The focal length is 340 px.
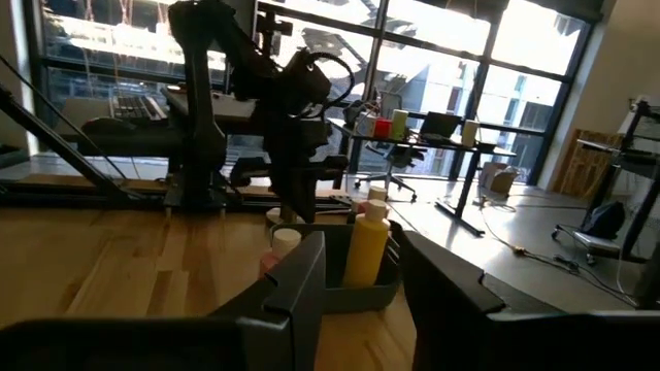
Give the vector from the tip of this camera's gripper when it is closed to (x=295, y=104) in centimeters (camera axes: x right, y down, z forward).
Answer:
(-6.9, -13.3, 36.7)

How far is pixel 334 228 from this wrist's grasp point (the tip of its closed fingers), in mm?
469

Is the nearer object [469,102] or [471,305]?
[471,305]

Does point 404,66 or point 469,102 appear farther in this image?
point 469,102

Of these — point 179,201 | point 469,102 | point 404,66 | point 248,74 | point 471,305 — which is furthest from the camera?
point 469,102

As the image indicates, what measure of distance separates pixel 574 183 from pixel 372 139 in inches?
169.27

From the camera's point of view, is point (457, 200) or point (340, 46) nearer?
point (340, 46)

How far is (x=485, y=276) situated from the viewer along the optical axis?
7.3cm

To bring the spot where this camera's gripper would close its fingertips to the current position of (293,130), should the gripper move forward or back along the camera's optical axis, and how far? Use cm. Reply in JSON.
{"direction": "forward", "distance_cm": 36.0}

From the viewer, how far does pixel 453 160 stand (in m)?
4.434

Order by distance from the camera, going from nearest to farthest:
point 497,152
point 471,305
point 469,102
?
point 471,305 < point 497,152 < point 469,102

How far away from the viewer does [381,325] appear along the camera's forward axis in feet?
1.555

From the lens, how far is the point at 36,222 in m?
0.568

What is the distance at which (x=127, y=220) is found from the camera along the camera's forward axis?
0.628 metres

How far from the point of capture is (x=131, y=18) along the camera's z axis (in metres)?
2.939

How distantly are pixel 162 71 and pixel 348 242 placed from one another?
10.765 feet

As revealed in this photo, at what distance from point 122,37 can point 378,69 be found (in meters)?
2.508

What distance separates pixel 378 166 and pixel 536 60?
2.594m

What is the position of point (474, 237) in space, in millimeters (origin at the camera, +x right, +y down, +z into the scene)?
(1230, 466, 2958)

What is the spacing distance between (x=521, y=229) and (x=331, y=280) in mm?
3387

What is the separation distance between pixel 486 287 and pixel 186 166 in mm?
709

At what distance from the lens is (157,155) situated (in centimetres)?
96.3

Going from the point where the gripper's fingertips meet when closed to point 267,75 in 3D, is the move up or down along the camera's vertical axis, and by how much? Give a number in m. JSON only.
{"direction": "up", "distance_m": 0.181}

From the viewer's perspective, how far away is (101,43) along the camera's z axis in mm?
2939

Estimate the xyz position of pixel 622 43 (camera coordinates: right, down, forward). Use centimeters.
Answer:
(381.6, -188.8, 441.2)

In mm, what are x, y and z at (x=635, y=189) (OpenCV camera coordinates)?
(3497, 48, 3858)

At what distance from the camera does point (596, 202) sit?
127.20 inches
